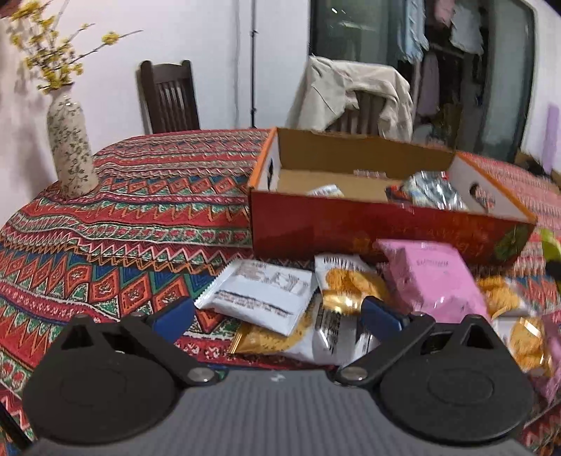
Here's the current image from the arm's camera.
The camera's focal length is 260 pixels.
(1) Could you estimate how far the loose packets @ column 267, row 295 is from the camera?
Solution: 183 mm
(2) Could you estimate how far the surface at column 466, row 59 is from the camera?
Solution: 2355 mm
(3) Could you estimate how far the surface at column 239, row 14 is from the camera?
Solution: 1242 mm
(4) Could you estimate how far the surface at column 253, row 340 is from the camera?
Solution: 161 mm
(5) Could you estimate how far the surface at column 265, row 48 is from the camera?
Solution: 1452 mm
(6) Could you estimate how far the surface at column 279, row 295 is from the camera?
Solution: 182 mm
